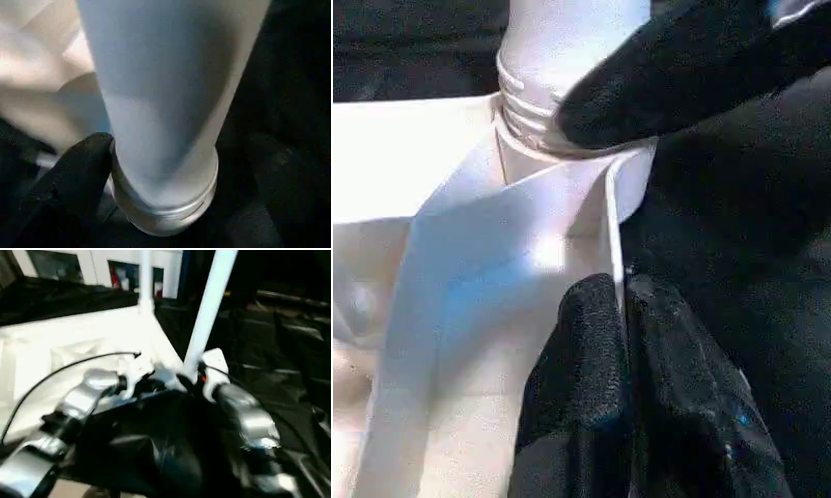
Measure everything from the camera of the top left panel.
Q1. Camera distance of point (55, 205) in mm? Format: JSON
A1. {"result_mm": 61}

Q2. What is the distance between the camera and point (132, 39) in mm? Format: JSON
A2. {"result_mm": 44}

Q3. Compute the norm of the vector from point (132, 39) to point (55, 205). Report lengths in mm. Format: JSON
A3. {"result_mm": 53}

